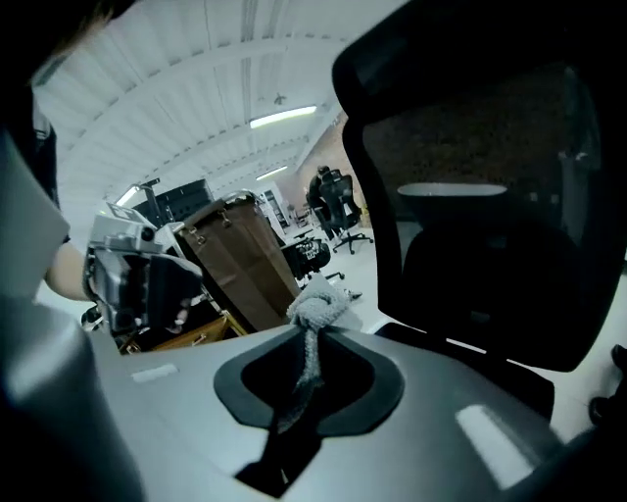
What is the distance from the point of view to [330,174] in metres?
1.898

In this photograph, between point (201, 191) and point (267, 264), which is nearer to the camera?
point (267, 264)

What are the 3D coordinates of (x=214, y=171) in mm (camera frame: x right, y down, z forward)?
(-2595, -2057, 3114)

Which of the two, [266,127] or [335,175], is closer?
[335,175]

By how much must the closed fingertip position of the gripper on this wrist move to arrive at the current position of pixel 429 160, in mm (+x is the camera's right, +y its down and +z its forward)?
(194, -201, 77)

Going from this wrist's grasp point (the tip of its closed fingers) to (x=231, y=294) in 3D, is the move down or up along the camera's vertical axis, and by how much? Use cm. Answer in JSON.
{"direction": "down", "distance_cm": 12.2}

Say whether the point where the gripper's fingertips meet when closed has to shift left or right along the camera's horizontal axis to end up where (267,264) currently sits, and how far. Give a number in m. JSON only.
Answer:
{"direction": "left", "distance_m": 0.178}

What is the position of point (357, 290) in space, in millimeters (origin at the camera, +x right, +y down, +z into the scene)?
(434, 409, 1462)

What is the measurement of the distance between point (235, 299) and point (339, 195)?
6.005ft

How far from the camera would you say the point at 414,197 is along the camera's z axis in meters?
0.230

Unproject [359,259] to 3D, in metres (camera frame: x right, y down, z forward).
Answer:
(0.615, 0.118, 2.008)

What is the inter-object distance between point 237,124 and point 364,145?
3.081 m

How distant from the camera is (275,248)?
645 mm

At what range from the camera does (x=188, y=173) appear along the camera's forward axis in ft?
8.210

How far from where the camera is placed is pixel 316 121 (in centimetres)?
289.9

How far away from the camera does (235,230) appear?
486 mm

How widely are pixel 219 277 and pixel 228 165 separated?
4.092m

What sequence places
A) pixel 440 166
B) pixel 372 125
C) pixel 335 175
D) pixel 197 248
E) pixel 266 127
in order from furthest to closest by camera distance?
pixel 266 127 → pixel 335 175 → pixel 197 248 → pixel 372 125 → pixel 440 166

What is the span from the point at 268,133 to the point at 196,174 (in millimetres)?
1964

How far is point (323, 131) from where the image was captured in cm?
294.9

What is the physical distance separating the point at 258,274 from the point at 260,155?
4.114 meters

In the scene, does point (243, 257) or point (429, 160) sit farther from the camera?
point (243, 257)

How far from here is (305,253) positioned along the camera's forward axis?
3.963 feet

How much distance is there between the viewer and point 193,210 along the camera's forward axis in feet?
3.705

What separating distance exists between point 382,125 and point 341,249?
2.313 metres

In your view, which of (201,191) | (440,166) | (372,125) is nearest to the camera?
(440,166)

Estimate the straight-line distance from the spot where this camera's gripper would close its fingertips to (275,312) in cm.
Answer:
63.1
